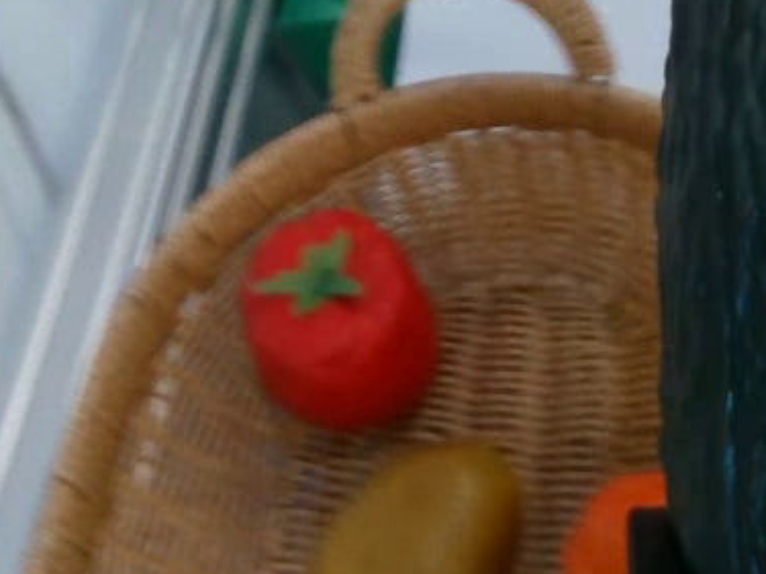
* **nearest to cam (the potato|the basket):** The potato
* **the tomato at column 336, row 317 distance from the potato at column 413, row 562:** 0.093 meters
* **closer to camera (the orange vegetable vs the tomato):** The orange vegetable
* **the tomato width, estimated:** 0.062 meters
